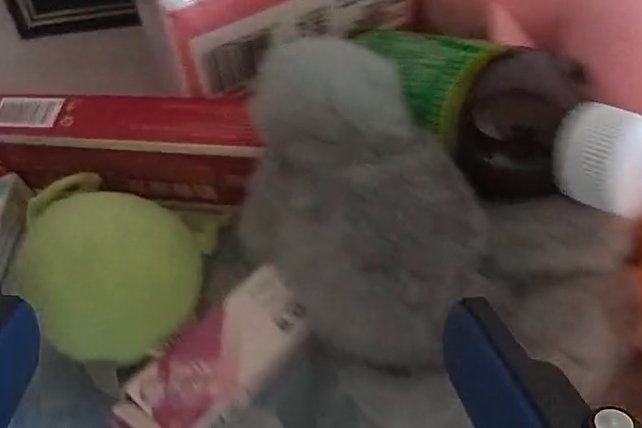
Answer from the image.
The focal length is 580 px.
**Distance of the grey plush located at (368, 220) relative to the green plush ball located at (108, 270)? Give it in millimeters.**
85 millimeters

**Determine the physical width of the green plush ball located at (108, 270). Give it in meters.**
0.063 meters

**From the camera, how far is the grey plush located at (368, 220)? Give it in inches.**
6.1 inches

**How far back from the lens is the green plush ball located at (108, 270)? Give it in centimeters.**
18.1 centimeters

